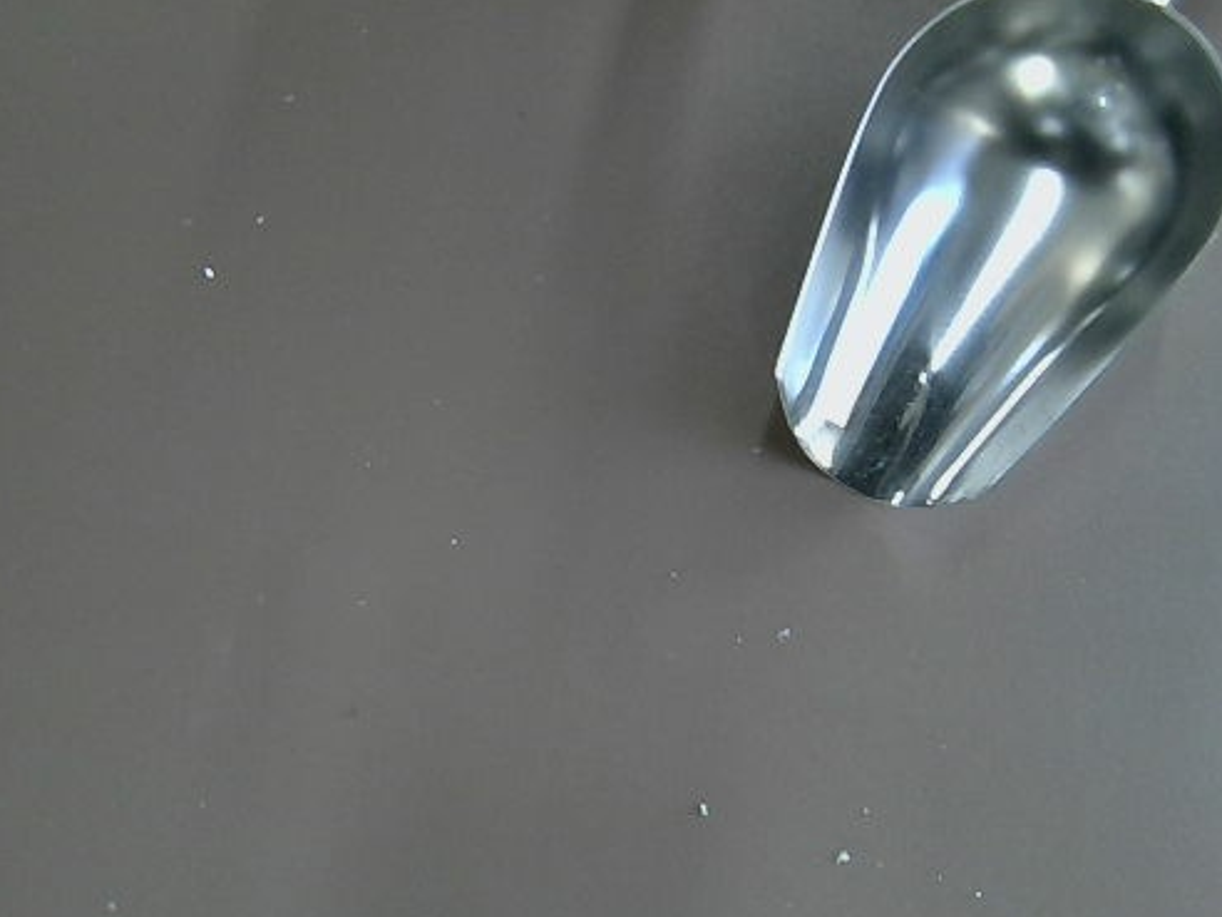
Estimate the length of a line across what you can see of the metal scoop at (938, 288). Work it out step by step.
Real size ≈ 14.6 cm
Edges: (807, 450), (1168, 7)
Apparent size = √((1168 - 807)² + (450 - 7)²) = 571 px
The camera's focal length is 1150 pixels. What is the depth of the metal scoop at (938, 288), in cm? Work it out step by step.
Depth = focal length · real size / apparent size = 1150 · 14.6 / 571 = 29.4 cm
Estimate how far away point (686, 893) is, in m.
0.32
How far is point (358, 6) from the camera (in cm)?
37.7
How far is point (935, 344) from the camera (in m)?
0.32
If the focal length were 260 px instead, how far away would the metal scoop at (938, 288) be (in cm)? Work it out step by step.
Depth = focal length · real size / apparent size = 260 · 14.6 / 571 = 6.6 cm
